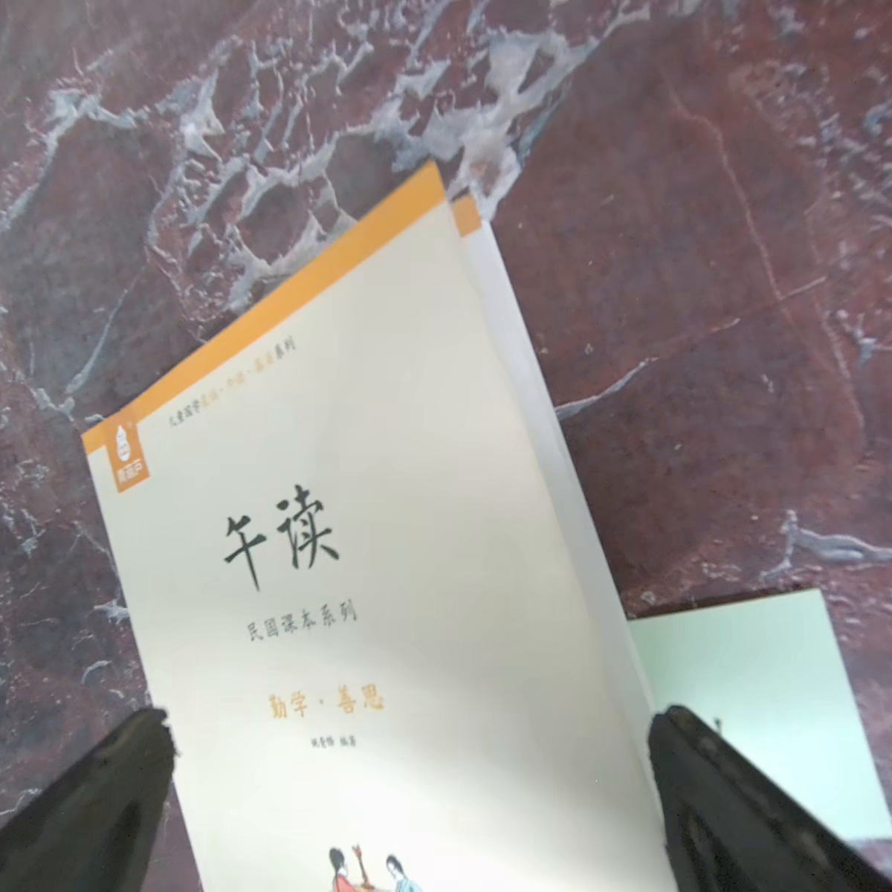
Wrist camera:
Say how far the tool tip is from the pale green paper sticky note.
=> 8.4cm.
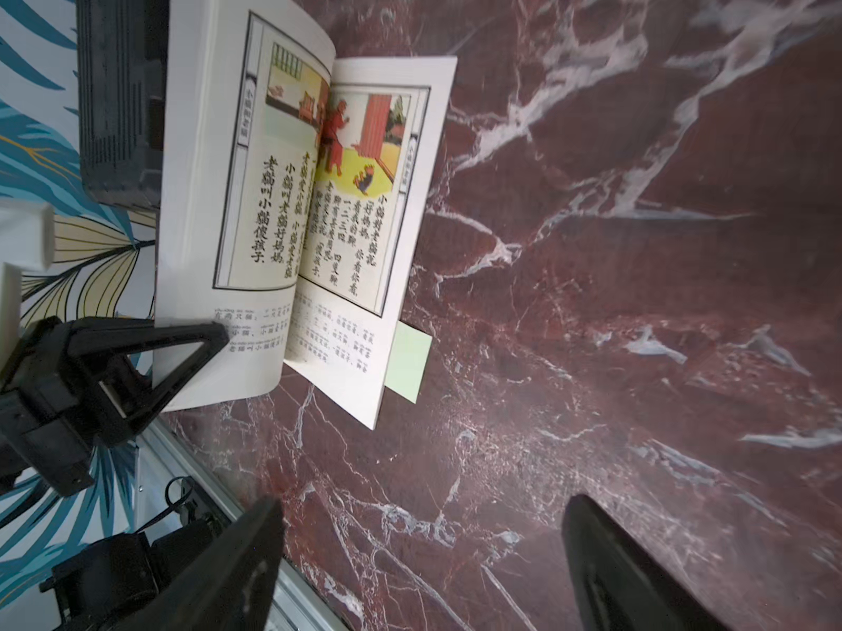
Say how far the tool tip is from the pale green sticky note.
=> 17.2cm.
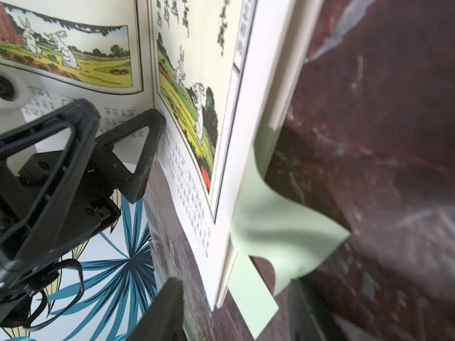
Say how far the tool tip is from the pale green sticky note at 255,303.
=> 4.9cm.
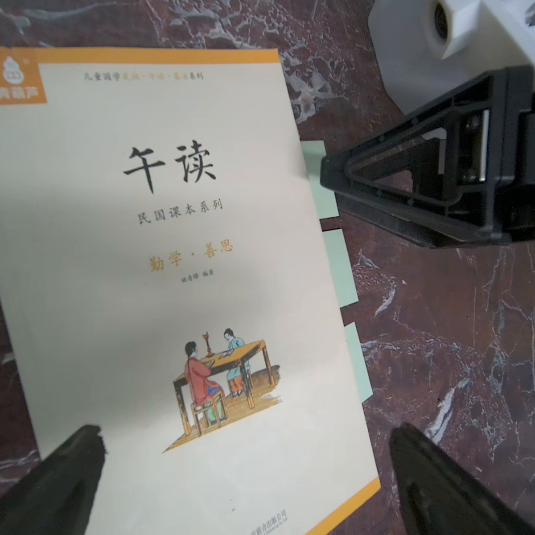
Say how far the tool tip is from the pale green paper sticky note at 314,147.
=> 18.9cm.
